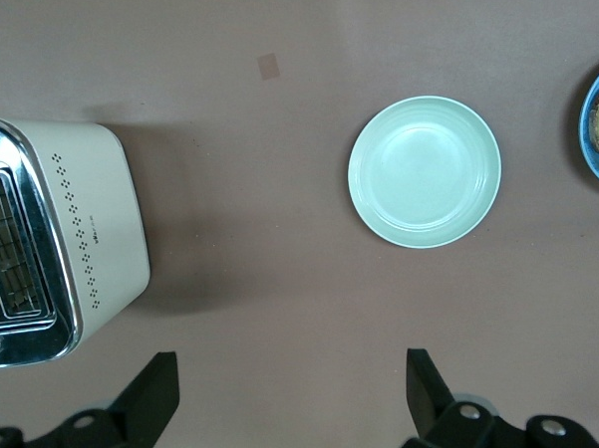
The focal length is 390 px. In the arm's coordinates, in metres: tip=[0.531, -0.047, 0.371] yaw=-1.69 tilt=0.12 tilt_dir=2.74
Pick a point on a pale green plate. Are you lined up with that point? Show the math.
Pale green plate: at (425, 171)
Where the gripper would land: (320, 202)
Gap right in the image ≈ 0.141 m
Gap up in the image ≈ 0.041 m
Image right, in the arm's axes = (cos(yaw), sin(yaw)) = (cos(-1.69), sin(-1.69)) = (-0.119, -0.993)
Image up, in the arm's axes = (-sin(yaw), cos(yaw)) = (0.993, -0.119)
Move = gap right × image right + gap up × image up = 0.141 × (-0.119, -0.993) + 0.041 × (0.993, -0.119) = (0.024, -0.145) m
Goal = tip + move = (0.531, -0.047) + (0.024, -0.145) = (0.555, -0.192) m
Distance to move = √(0.024² + (-0.145)²) = 0.147 m
Lined up (within 0.02 m)? 0.147 ≥ 0.02, so no
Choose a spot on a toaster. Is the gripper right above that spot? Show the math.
Toaster: at (87, 240)
Where the gripper would land: (320, 202)
Gap right in the image ≈ -0.245 m
Gap up in the image ≈ -0.012 m
Image right, in the arm's axes = (cos(yaw), sin(yaw)) = (cos(-1.69), sin(-1.69)) = (-0.119, -0.993)
Image up, in the arm's axes = (-sin(yaw), cos(yaw)) = (0.993, -0.119)
Move = gap right × image right + gap up × image up = -0.245 × (-0.119, -0.993) + (-0.012) × (0.993, -0.119) = (0.017, 0.245) m
Goal = tip + move = (0.531, -0.047) + (0.017, 0.245) = (0.548, 0.198) m
Distance to move = √(0.017² + 0.245²) = 0.246 m
Lined up (within 0.02 m)? 0.246 ≥ 0.02, so no
